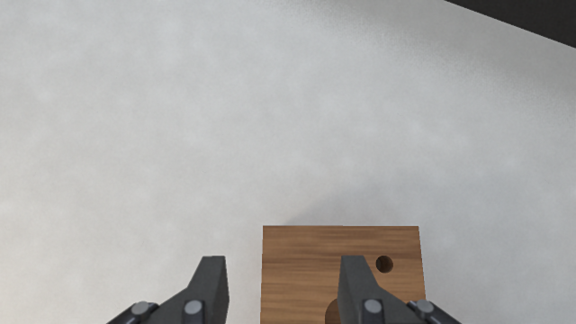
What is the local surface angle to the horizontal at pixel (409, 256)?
~0 degrees
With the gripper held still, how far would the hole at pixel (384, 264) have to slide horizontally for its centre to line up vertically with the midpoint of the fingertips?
~7.0cm
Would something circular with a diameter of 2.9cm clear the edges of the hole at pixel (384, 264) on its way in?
No
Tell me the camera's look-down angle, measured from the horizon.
~73 degrees
